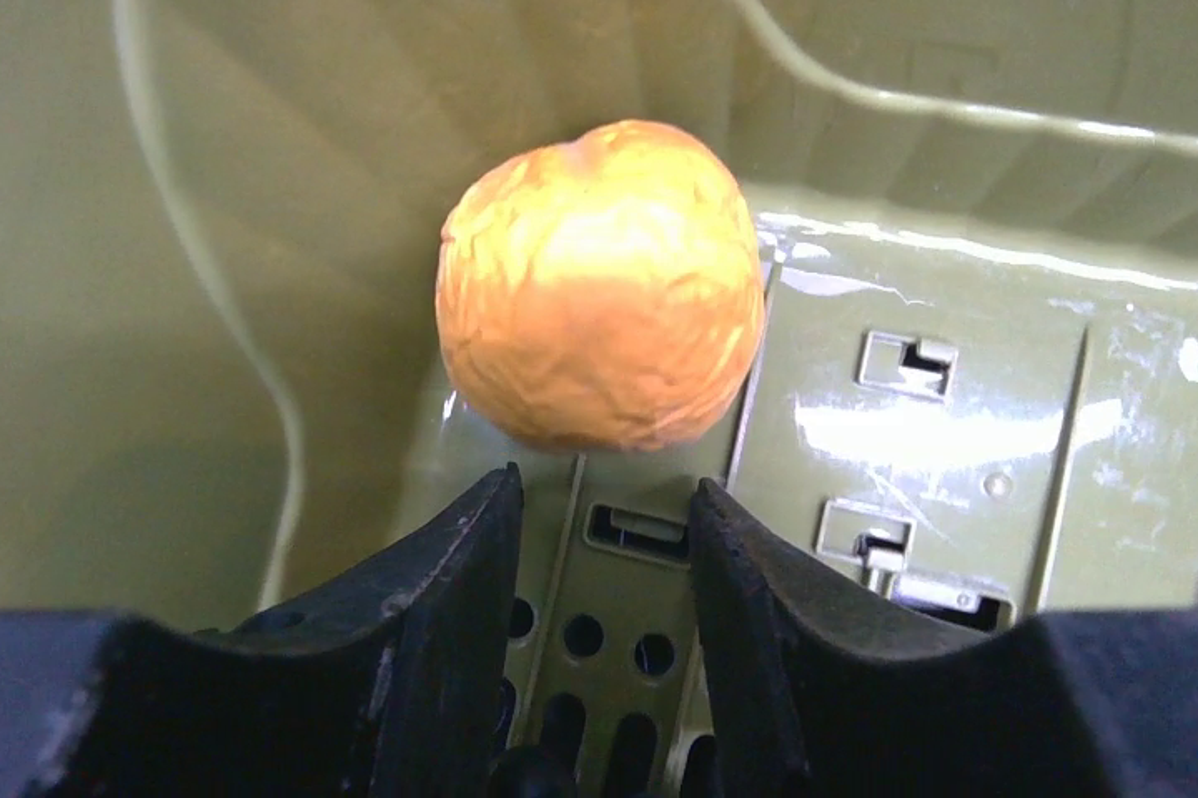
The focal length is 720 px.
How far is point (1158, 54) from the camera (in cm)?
9.3
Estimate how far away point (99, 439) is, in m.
0.085
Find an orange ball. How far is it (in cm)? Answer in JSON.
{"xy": [601, 291], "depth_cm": 9.9}
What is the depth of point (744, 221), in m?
0.112
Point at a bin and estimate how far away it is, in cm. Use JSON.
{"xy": [1022, 431], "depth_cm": 14.4}
